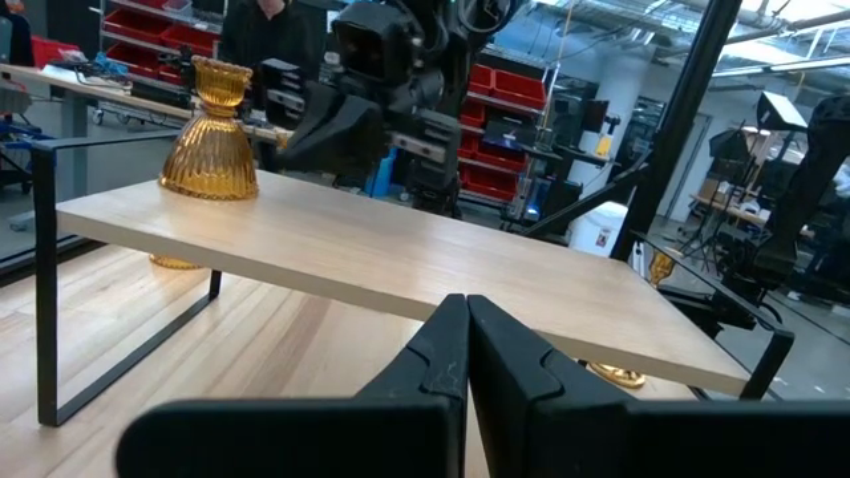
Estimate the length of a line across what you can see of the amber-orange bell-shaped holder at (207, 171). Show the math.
True span ≈ 9.4 cm
Opposite edges: (205, 198), (240, 66)
Span in the image = √((240 - 205)² + (198 - 66)²) = 137 px
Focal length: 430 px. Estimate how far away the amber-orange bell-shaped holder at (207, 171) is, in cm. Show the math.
Distance = focal length · true span / span in the image = 430 · 9.4 / 137 = 29.5 cm
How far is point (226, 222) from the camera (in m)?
0.266
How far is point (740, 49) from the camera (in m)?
3.670
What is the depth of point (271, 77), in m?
0.364
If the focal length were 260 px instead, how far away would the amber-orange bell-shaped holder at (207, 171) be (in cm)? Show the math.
Distance = focal length · true span / span in the image = 260 · 9.4 / 137 = 17.8 cm
